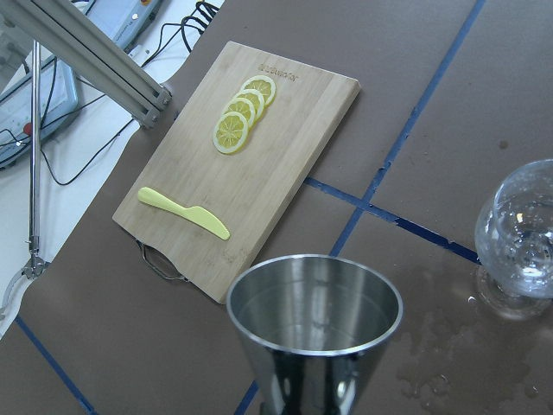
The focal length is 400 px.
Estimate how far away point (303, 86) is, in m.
0.547
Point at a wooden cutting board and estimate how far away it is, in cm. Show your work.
Pixel: (248, 186)
Opposite edges: (169, 259), (298, 62)
Size in the image = sqrt((298 - 169)**2 + (259 - 62)**2) = 235 px
Actual size ~ 32.4 cm
Depth = focal length * actual size / size in the image = 400 * 32.4 / 235 = 55.1 cm
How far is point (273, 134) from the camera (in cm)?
54.0
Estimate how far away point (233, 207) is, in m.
0.523
